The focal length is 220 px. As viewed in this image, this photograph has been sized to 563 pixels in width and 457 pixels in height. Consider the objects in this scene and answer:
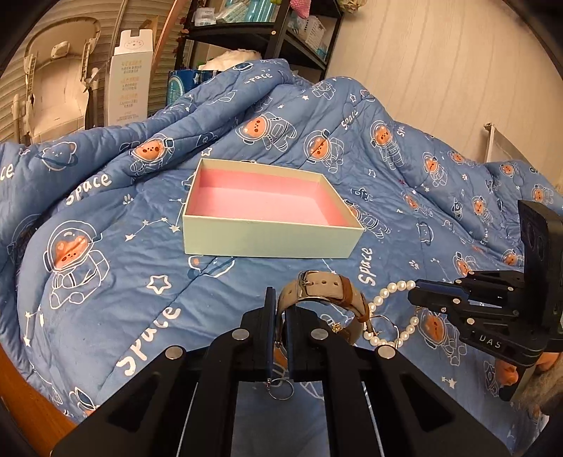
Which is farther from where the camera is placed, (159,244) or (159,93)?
(159,93)

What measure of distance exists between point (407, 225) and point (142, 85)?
720mm

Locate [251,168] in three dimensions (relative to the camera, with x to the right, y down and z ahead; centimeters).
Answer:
(-4.5, -10.5, 31.8)

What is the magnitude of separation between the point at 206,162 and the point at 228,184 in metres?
0.05

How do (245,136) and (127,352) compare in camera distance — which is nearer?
(127,352)

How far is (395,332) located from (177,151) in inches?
15.65

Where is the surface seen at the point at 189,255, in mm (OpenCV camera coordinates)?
(-96, 20, 209)

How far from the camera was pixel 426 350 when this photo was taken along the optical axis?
6.99 inches

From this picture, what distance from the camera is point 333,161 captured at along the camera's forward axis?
44.8 cm

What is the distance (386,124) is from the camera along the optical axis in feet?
1.52

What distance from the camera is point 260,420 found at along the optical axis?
0.10 m

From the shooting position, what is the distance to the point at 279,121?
1.217 ft

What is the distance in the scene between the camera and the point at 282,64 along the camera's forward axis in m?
0.48

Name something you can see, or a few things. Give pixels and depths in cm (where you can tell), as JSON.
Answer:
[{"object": "white carton", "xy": [128, 77]}, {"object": "open box", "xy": [271, 211], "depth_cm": 31.3}, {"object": "quilt", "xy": [105, 281], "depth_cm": 14.5}]

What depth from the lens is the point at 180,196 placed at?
28.1 centimetres

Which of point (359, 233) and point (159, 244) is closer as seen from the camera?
point (159, 244)

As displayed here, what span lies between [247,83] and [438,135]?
1.32 m

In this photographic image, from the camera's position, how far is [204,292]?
180mm
